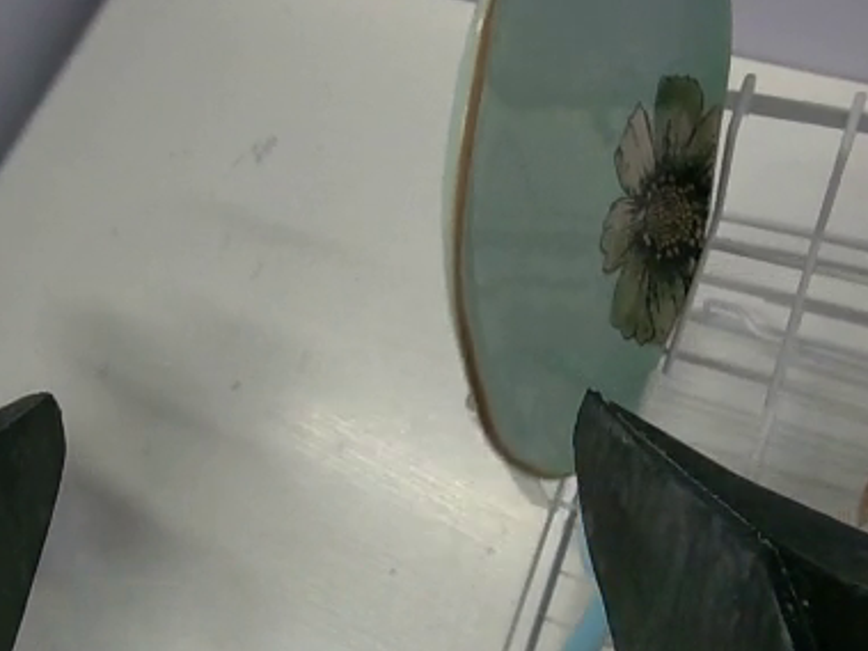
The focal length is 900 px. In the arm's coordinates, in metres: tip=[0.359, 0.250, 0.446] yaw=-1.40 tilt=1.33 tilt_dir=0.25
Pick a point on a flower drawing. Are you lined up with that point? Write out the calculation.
Flower drawing: pixel (663, 214)
Spot straight below the gripper: (590, 642)
Offset right in the picture: about 0.067 m
Offset up in the picture: about 0.129 m
Picture right, in the arm's axes = (cos(yaw), sin(yaw)) = (cos(-1.40), sin(-1.40)) = (0.170, -0.985)
Picture up, in the arm's axes = (-sin(yaw), cos(yaw)) = (0.985, 0.170)
Move = offset right * picture right + offset up * picture up = 0.067 * (0.170, -0.985) + 0.129 * (0.985, 0.170) = (0.138, -0.044) m
Target = tip + move = (0.359, 0.250) + (0.138, -0.044) = (0.497, 0.206) m
Length of the move = sqrt(0.138^2 + (-0.044)^2) = 0.145 m
Lined up (within 0.02 m)? 0.145 >= 0.02, so no
